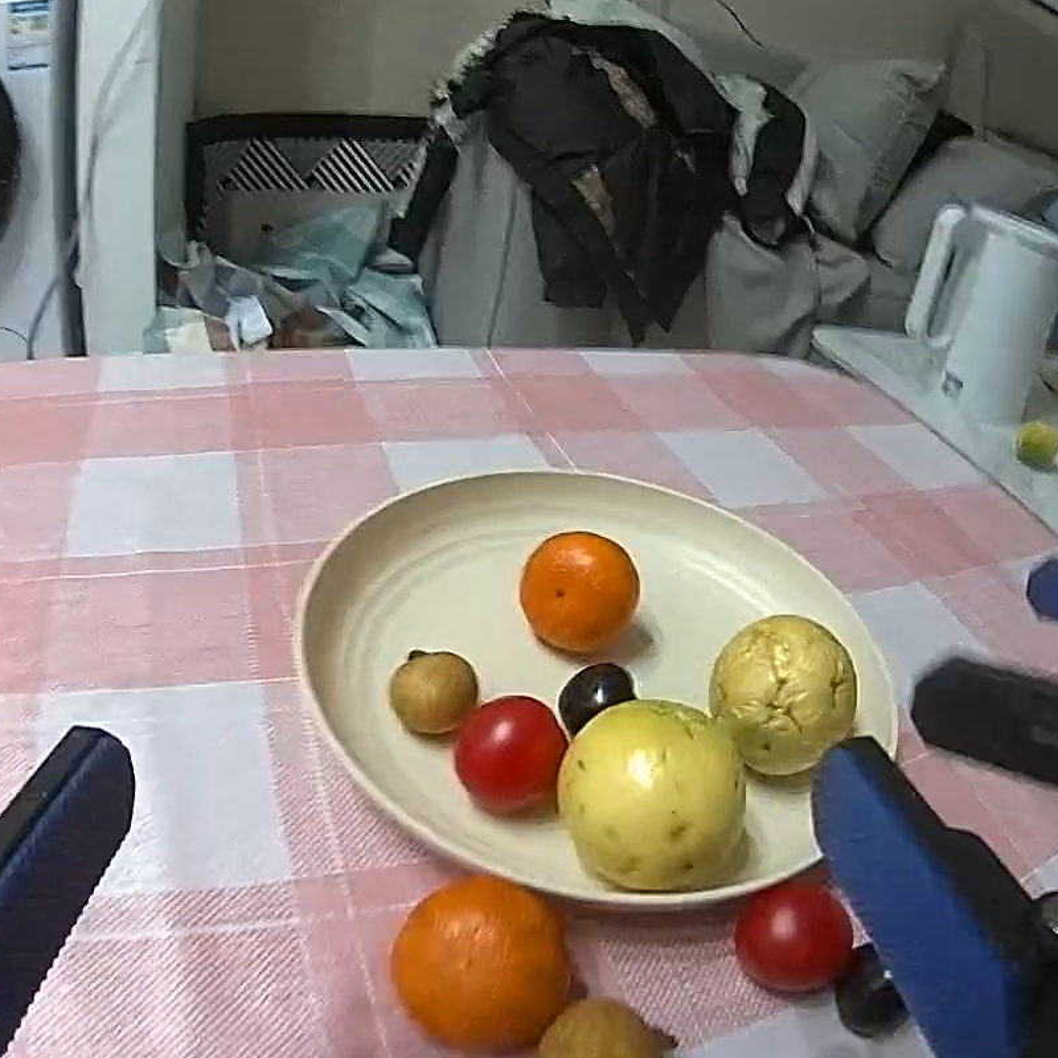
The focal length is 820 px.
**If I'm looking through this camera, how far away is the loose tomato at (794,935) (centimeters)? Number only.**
16.9

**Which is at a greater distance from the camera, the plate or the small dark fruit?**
plate

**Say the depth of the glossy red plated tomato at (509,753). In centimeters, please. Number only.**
20.9

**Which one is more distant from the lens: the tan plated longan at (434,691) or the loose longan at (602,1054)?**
tan plated longan

